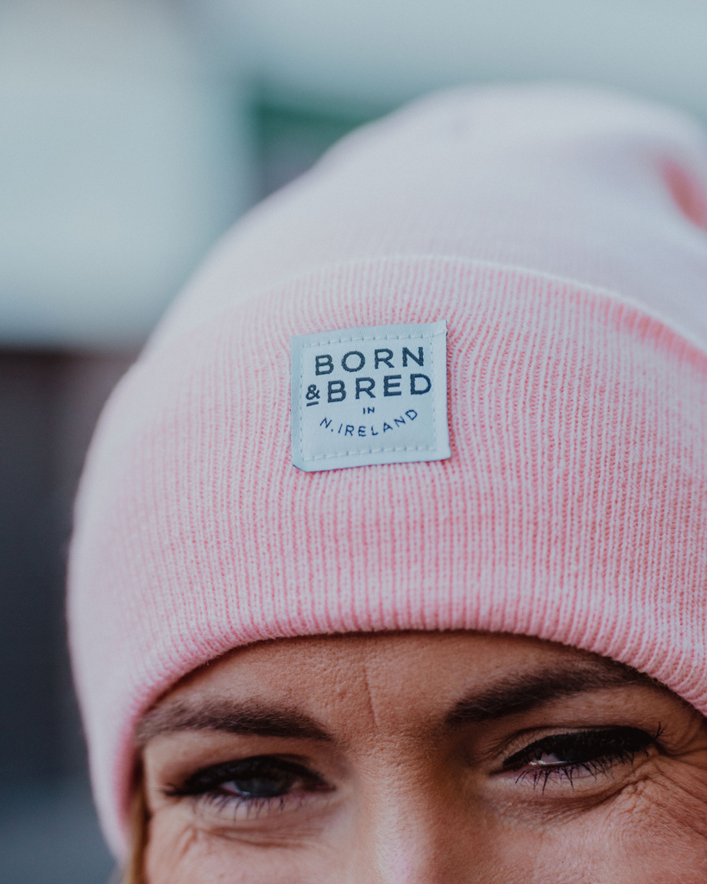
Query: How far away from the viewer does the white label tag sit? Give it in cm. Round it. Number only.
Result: 29
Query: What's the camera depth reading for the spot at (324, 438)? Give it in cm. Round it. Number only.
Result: 29
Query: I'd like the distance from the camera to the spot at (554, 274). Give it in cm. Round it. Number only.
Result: 31
